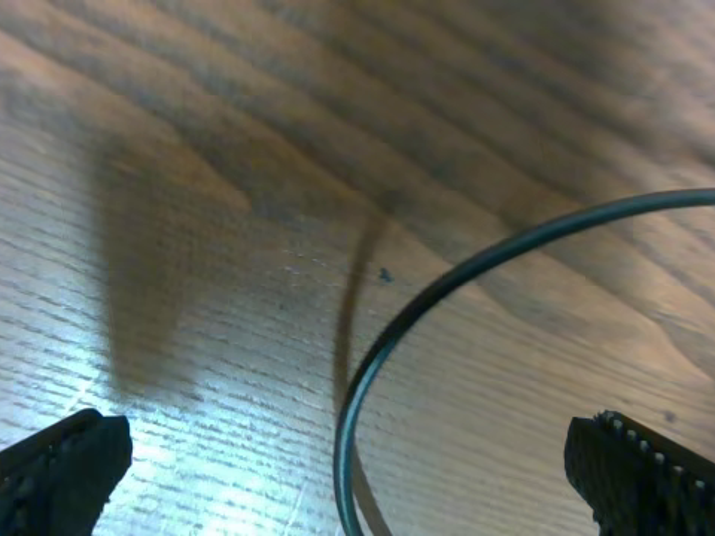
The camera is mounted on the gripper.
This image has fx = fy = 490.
How far does pixel (674, 183) sit from pixel (556, 307)? Use m. Tell me briefly.
About 0.051 m.
What is the distance between the camera and pixel (349, 160)? Use m. Tell me briefly.
The depth is 0.126 m.
Distance of pixel (385, 43) relative to pixel (179, 328)? Use m. Tell me briefly.
It comes to 0.090 m.
Guess how far pixel (556, 307) is from the lens. Use m. Tell me briefly.
It's 0.145 m away.
If I'm looking through this camera, how far away is pixel (674, 183)? Use m. Tell me briefly.
0.145 m from the camera.
Where along the depth axis is pixel (329, 456), counting from the camera? Use m. Tell me briefly.
Pixel (329, 456) sits about 0.140 m away.
